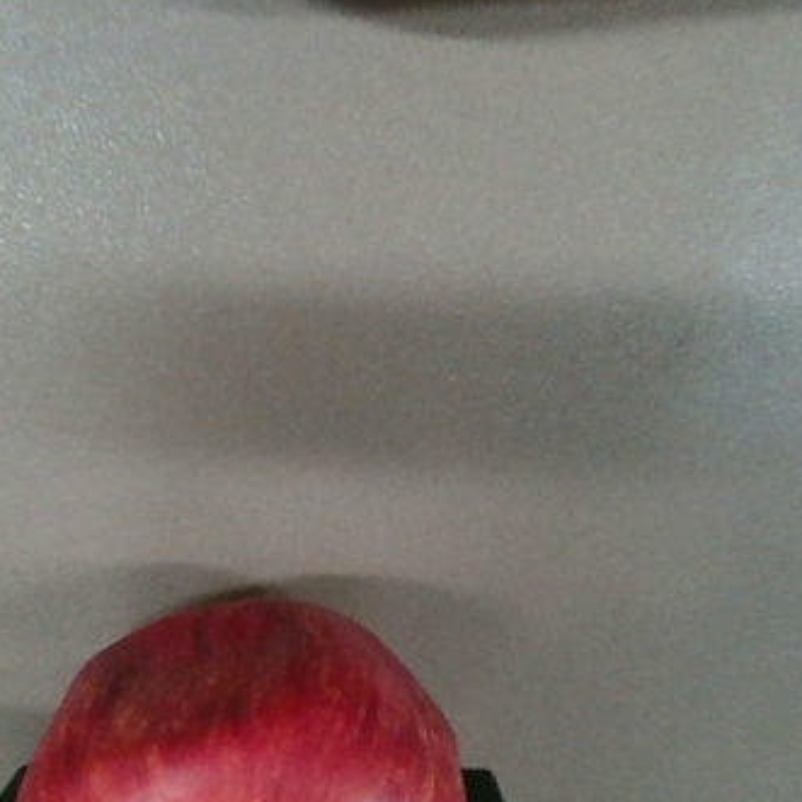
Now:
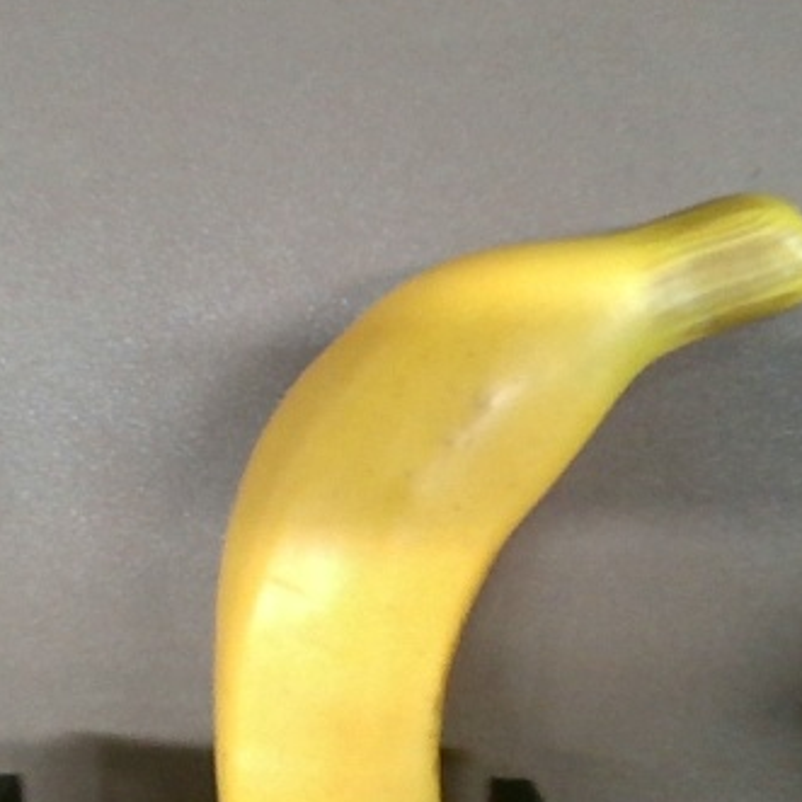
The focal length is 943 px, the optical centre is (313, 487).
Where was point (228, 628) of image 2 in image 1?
out of view
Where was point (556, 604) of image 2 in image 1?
out of view
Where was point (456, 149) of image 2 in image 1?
out of view
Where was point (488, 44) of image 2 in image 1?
out of view
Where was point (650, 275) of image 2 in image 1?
out of view
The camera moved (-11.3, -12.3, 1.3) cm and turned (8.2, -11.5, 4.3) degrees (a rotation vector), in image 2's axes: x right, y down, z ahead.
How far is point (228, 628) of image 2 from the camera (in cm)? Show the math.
Match in image 1: out of view, so can't triangulate
Depth ~ 13.0 cm
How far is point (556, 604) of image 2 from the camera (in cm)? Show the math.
Match in image 1: out of view, so can't triangulate
Depth ~ 15.6 cm
